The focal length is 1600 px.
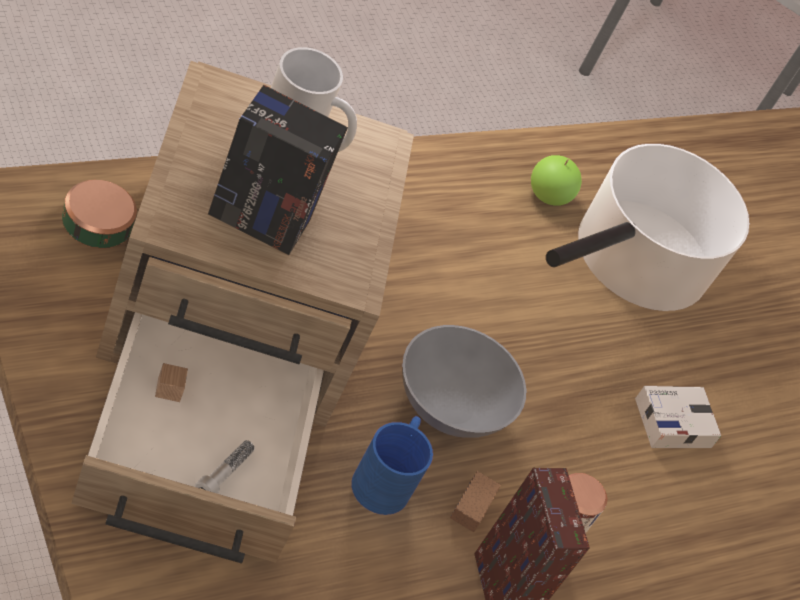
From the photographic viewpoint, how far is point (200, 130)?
1775 mm

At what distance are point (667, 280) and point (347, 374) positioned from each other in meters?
0.526

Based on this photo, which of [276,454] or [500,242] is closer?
[276,454]

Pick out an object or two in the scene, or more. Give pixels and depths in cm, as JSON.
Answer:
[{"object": "cube", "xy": [171, 382], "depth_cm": 175.4}]

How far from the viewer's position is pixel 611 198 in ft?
6.806

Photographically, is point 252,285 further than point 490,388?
No

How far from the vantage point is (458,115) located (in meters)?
3.371

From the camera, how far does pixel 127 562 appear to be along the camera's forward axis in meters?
1.656

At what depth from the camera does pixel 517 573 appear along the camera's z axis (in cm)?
168.8

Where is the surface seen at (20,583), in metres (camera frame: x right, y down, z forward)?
(-0.571, 0.426, 2.402)

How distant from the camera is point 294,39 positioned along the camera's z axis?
335.9 centimetres

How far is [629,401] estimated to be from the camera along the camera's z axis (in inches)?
79.26

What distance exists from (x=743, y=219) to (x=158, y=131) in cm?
133.4

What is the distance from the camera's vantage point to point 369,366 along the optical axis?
1.918m

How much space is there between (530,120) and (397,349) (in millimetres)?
1576

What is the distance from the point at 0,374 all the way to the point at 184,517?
286 millimetres

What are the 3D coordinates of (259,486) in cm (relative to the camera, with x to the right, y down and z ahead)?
(-15.3, 20.3, 174.0)

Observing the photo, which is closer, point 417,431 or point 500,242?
point 417,431
